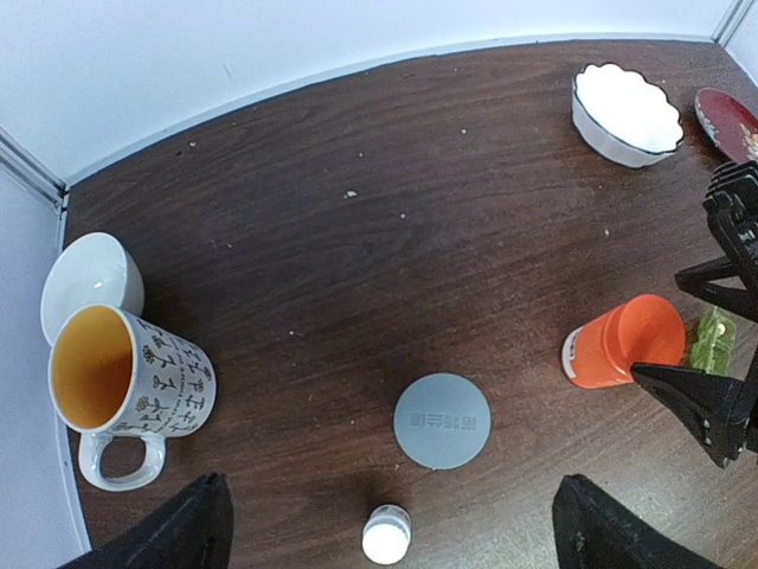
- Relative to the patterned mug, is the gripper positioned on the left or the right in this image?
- Right
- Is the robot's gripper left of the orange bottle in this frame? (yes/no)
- Yes
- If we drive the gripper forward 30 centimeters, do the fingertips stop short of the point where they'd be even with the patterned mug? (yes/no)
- No
